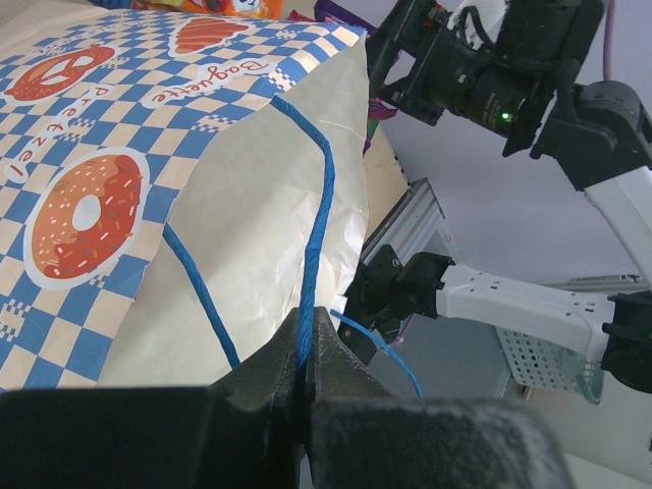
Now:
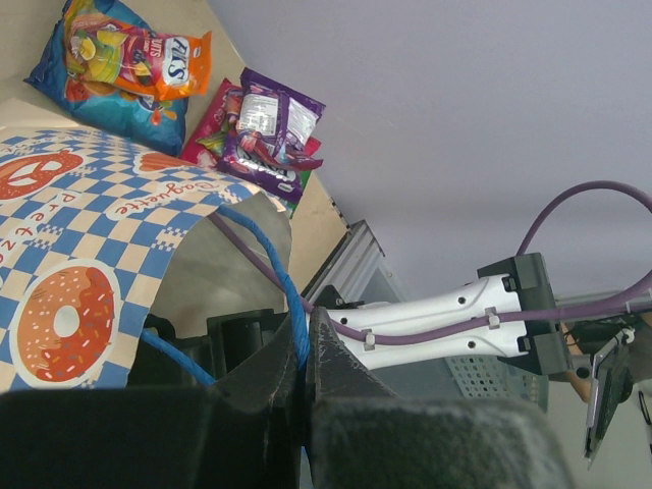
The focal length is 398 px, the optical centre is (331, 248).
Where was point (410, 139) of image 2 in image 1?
hidden
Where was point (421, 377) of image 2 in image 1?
[470, 346]
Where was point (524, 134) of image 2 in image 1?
[634, 90]
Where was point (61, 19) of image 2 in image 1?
out of view
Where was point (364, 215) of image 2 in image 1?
[427, 173]
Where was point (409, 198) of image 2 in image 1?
[480, 157]
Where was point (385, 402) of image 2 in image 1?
on the gripper
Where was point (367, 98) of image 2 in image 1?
hidden
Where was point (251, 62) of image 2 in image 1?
out of view
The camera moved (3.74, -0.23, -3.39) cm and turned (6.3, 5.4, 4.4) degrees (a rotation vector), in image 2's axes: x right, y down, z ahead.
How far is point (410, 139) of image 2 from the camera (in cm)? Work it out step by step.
Match in image 1: hidden, so can't triangulate
Depth by eye ≈ 71.4 cm
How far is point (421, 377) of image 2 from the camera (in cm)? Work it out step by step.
Match in image 1: (470, 346)
Lens distortion: small
With the camera's turn undone = (470, 346) rotated by (-6.3, -5.4, -4.4) degrees = (442, 381)
Disparity in x = 442 - 421 = 21 px
Pixels from centre = 442 - 331 = 111 px
Depth = (focal length × move right - pixels from centre × move ahead) / disparity = (398 × 3.74 - 111 × (-3.39)) / 21 = (1488.52 - (-376.29)) / 21 = 1864.81 / 21 = 88.8 cm
